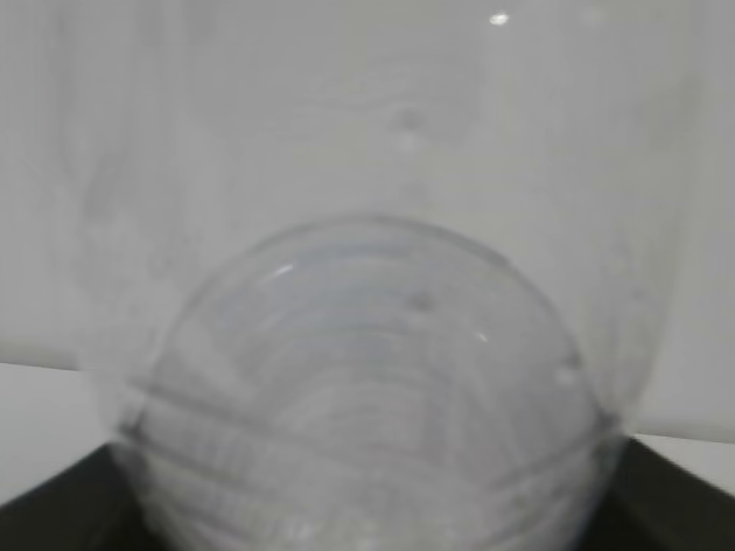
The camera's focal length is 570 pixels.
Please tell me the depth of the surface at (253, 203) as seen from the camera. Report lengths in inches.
12.3
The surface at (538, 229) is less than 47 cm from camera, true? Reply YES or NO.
YES
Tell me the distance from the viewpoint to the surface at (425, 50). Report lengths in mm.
282
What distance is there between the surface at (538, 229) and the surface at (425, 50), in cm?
11.4
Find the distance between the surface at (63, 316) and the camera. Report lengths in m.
0.403
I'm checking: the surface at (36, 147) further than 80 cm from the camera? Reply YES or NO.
NO
